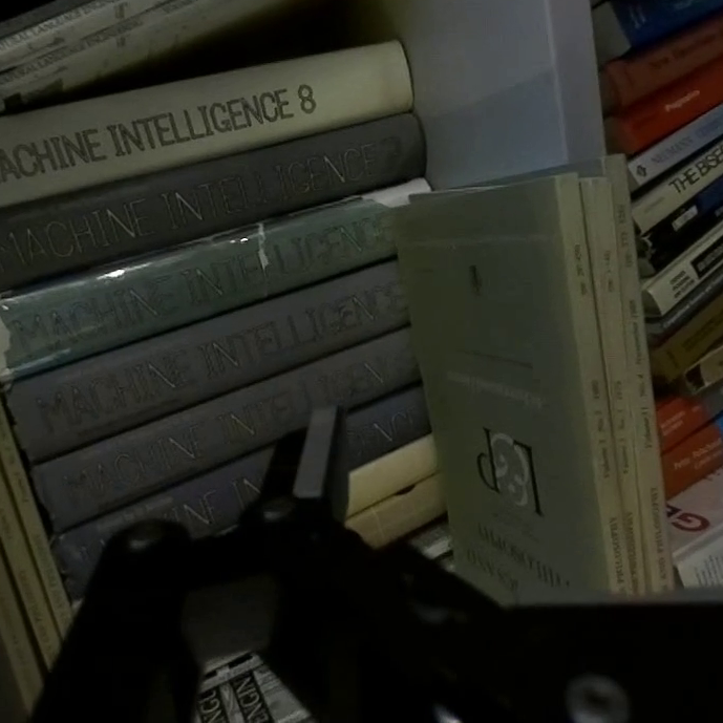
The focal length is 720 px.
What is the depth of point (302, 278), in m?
0.413
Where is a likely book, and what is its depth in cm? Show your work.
Position in the image: (90, 399)
Endpoints: (15, 425), (403, 298)
Size in pixels = sqrt((403 - 15)**2 + (425 - 298)**2) = 408 px
Actual size ~ 21.9 cm
Depth = focal length * actual size / size in pixels = 720 * 21.9 / 408 = 38.6 cm
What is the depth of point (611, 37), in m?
0.497
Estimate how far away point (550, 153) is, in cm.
33.0
